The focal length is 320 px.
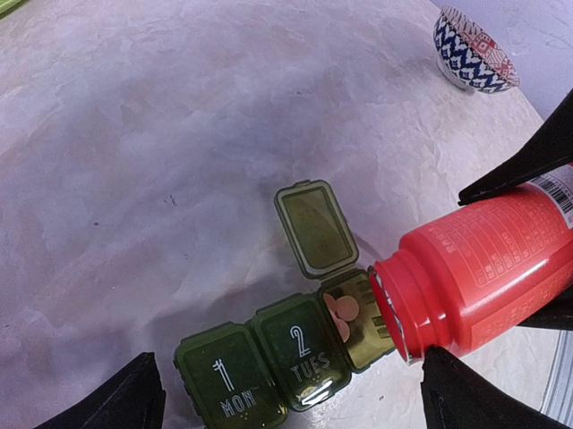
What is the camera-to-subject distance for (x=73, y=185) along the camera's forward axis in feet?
0.402

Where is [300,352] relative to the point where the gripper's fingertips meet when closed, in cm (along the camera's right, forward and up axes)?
(0.3, 1.2, 0.2)

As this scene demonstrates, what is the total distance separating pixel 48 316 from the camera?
0.322 ft

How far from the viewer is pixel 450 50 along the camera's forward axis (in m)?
0.249

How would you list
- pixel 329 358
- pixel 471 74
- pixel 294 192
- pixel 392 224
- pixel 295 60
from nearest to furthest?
pixel 329 358, pixel 294 192, pixel 392 224, pixel 295 60, pixel 471 74

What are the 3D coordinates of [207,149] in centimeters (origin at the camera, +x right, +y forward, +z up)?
(-4.1, 15.4, 3.3)

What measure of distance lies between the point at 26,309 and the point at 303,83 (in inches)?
7.99

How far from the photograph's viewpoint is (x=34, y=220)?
0.110m

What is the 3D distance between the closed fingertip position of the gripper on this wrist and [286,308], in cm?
2.4

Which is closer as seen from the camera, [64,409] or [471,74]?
[64,409]

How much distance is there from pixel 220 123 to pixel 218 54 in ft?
0.196

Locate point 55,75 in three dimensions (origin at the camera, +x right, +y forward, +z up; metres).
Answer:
(-0.136, 0.138, 0.082)

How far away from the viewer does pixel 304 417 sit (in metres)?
0.119

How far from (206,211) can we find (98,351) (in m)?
0.078

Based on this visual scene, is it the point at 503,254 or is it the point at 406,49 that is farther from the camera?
the point at 406,49

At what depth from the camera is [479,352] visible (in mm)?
165

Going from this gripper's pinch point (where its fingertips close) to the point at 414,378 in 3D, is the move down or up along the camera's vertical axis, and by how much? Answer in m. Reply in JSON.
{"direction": "down", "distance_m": 0.036}

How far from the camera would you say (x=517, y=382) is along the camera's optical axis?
167 millimetres

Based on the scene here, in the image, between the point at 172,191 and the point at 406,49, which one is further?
the point at 406,49

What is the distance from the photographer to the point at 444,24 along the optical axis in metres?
0.243

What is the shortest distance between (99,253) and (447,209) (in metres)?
0.209

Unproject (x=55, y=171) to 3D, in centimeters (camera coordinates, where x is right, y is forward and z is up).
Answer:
(-11.0, 12.1, 2.1)

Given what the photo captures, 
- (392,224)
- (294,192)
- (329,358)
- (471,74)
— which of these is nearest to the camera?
(329,358)

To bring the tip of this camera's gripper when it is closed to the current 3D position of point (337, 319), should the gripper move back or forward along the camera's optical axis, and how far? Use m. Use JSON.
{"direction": "forward", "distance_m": 0.022}

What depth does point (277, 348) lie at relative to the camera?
10.4 centimetres

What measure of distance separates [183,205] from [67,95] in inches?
3.82

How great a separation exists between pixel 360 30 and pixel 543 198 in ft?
0.810
